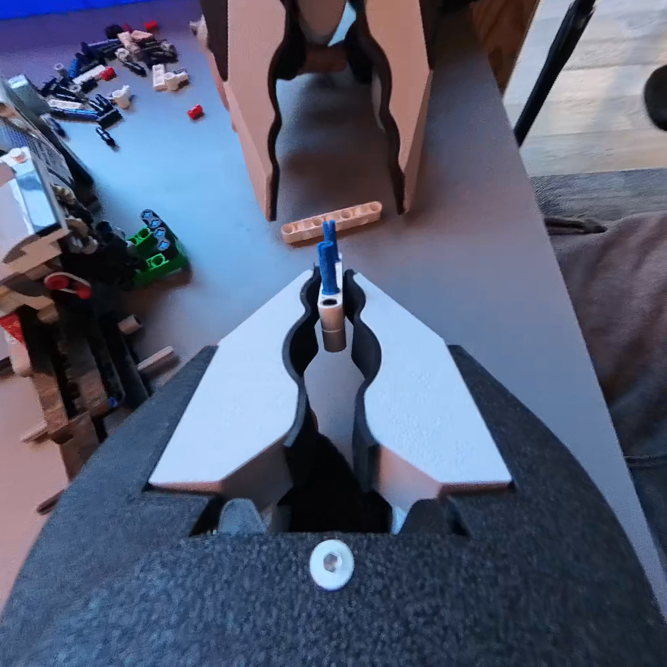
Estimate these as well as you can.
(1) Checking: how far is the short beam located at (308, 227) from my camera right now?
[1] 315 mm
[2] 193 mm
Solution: 2
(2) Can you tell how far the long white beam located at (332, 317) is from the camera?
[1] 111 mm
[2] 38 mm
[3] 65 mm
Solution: 1
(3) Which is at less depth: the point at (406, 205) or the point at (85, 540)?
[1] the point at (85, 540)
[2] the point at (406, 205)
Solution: 1
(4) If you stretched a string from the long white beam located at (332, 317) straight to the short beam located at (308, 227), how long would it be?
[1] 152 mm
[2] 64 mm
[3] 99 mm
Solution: 3
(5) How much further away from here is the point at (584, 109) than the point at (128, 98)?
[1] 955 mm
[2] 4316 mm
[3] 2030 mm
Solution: 1
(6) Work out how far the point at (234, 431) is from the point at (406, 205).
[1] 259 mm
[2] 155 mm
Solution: 2
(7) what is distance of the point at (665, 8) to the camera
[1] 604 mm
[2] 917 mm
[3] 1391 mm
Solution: 3
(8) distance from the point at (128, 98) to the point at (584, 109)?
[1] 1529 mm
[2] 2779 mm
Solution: 1
